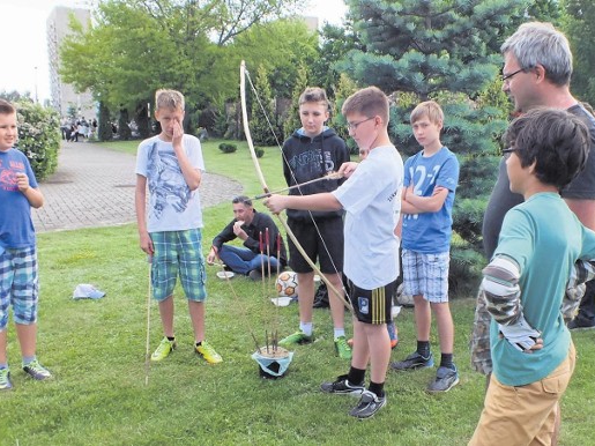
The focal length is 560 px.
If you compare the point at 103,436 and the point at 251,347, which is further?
the point at 251,347

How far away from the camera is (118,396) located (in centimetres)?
373

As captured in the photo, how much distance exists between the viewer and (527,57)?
2252 mm

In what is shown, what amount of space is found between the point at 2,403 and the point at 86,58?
44216 millimetres

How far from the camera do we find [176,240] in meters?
4.18

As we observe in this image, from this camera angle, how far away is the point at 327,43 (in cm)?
3491

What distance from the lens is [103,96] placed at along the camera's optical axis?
43015 millimetres

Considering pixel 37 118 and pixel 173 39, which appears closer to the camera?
pixel 37 118

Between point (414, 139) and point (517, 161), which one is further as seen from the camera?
point (414, 139)

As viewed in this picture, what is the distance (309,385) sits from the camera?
3860 mm

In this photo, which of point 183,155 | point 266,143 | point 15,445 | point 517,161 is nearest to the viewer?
point 517,161

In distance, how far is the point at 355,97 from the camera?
319 cm

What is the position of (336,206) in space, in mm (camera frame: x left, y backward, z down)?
(-211, -3024, -90)

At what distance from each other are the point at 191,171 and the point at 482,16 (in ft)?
10.1

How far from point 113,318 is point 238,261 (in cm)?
182

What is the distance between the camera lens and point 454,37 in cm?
534

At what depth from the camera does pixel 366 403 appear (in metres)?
3.43

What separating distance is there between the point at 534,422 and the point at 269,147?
28.8 meters

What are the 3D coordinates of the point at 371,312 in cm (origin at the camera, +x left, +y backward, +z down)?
(-43, -326, 52)

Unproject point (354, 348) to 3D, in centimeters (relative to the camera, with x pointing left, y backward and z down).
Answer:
(-36, -362, 81)

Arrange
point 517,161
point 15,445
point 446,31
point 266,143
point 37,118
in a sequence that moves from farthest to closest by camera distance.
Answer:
point 266,143, point 37,118, point 446,31, point 15,445, point 517,161

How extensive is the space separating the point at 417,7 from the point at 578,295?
12.7ft

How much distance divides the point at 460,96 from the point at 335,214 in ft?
6.56
